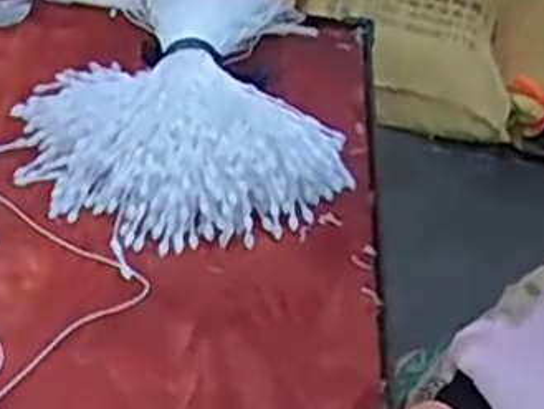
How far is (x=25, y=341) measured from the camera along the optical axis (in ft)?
1.662

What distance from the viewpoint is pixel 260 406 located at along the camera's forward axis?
499 millimetres

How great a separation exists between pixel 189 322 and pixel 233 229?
7.8 cm

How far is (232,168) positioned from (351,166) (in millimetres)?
113

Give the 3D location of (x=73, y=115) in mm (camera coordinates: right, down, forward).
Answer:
(-123, -56, 626)

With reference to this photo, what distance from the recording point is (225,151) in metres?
0.596

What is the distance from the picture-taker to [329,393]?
51.9 cm

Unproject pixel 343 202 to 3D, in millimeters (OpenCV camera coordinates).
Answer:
(44, -1, 649)

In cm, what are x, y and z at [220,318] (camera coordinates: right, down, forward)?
(-2.7, 6.1, 54.5)

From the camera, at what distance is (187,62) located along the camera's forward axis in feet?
2.185

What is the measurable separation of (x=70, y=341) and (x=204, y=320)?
73 mm

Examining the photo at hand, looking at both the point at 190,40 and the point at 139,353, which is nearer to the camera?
the point at 139,353

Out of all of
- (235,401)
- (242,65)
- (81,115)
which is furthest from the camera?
(242,65)

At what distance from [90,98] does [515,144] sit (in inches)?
58.34

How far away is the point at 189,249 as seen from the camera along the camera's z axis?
1.929 feet

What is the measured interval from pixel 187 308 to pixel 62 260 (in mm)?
77

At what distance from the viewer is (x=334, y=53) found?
805 millimetres

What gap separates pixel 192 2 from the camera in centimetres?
72.8

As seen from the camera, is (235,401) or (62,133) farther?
(62,133)

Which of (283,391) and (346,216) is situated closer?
(283,391)

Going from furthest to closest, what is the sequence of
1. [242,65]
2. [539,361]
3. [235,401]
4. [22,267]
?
[242,65] → [22,267] → [235,401] → [539,361]

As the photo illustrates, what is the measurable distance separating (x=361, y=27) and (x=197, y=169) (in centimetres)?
29.2

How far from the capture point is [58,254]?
1.846ft
